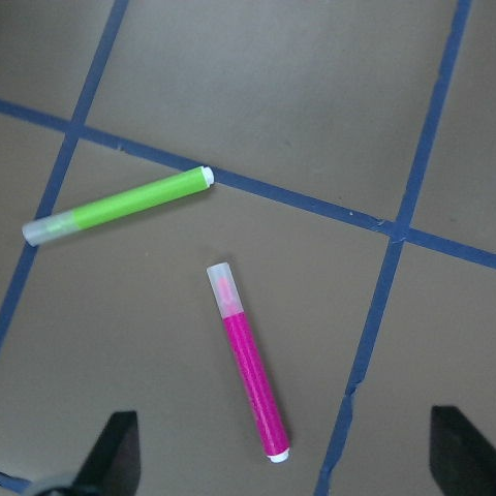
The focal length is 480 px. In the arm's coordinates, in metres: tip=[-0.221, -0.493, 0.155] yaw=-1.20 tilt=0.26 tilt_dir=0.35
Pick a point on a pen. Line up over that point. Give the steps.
Pen: pixel (247, 357)
Going straight down, the gripper lands at: (264, 371)
Error right in the image ≈ -0.011 m
Error up in the image ≈ 0.010 m
Image right, in the arm's axes = (cos(yaw), sin(yaw)) = (cos(-1.20), sin(-1.20)) = (0.362, -0.932)
Image up, in the arm's axes = (-sin(yaw), cos(yaw)) = (0.932, 0.362)
Move = error right · image right + error up · image up = -0.011 · (0.362, -0.932) + 0.010 · (0.932, 0.362) = (0.005, 0.014) m
New position = tip + move = (-0.221, -0.493) + (0.005, 0.014) = (-0.216, -0.479) m
Distance to move = √(0.005² + 0.014²) = 0.015 m
Lined up before the move (within 0.02 m)? 0.015 < 0.02, so yes
